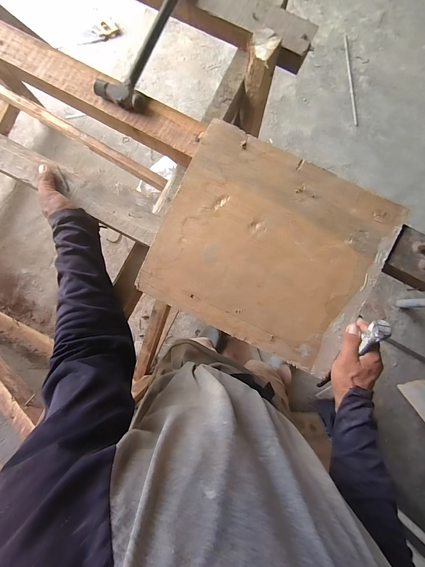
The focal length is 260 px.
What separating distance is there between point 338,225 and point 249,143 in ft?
0.701

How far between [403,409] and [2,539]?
5.845 ft

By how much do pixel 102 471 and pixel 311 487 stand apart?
20.7cm

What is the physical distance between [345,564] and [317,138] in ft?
5.622

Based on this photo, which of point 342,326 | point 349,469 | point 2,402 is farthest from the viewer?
point 2,402

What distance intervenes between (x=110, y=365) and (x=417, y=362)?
1.647 meters

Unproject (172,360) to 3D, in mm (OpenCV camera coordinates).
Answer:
(-84, 164, 546)

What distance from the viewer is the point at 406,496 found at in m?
1.213

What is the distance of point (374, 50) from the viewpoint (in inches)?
59.37

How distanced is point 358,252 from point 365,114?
1552mm

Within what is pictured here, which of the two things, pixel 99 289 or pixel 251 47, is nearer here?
pixel 99 289

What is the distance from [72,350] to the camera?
0.352m

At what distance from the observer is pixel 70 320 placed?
0.371m

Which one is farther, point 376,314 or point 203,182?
point 376,314

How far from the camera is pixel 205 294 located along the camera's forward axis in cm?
44.4

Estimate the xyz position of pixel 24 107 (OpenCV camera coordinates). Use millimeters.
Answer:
(-890, -831, 1215)

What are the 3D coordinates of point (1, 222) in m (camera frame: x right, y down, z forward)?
(-1.159, -0.334, 1.411)

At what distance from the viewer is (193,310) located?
44.3 cm

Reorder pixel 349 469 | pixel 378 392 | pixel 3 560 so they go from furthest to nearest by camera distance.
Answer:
pixel 378 392 → pixel 349 469 → pixel 3 560

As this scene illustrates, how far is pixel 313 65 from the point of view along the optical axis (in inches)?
59.83

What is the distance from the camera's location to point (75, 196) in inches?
17.90

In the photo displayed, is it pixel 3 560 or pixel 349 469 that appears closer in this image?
pixel 3 560

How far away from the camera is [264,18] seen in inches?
19.22
